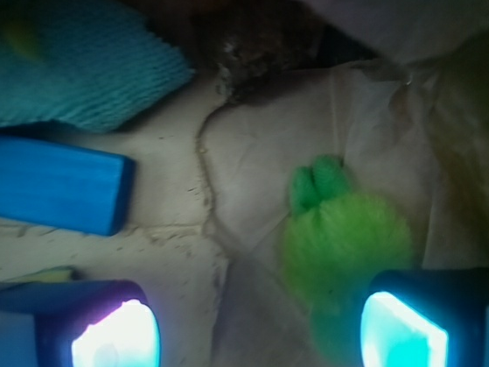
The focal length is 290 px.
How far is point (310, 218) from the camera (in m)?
0.100
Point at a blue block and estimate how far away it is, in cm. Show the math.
Location: (41, 183)
Opposite edges: (46, 224), (61, 144)
Apparent size = √((61 − 46)² + (224 − 144)²) = 81 px
Real size ≈ 2.9 cm
Depth = focal length × real size / apparent size = 290 × 2.9 / 81 = 10.4 cm
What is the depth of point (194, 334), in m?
0.121
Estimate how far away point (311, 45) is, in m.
0.100
